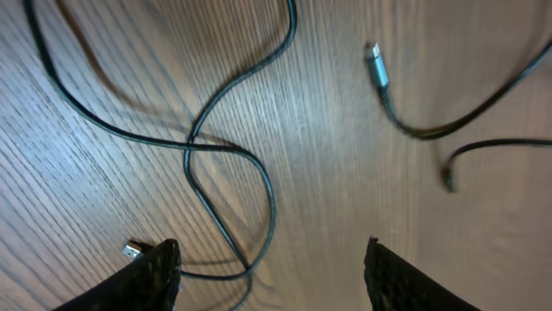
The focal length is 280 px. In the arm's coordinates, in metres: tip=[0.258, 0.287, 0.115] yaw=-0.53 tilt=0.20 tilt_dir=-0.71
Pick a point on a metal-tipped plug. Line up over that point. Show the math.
Metal-tipped plug: pixel (373, 54)
Spot straight below the gripper: (242, 122)
Gap right in the image ≈ 0.093 m
Gap up in the image ≈ 0.045 m
Image right, in the arm's axes = (cos(yaw), sin(yaw)) = (cos(-0.53), sin(-0.53)) = (0.863, -0.506)
Image up, in the arm's axes = (-sin(yaw), cos(yaw)) = (0.506, 0.863)
Move = gap right * image right + gap up * image up = 0.093 * (0.863, -0.506) + 0.045 * (0.506, 0.863) = (0.103, -0.008) m
Target = tip + move = (0.258, 0.287) + (0.103, -0.008) = (0.361, 0.279) m
Length of the move = sqrt(0.103^2 + (-0.008)^2) = 0.103 m
Lined up before the move (within 0.02 m)? 0.103 >= 0.02, so no
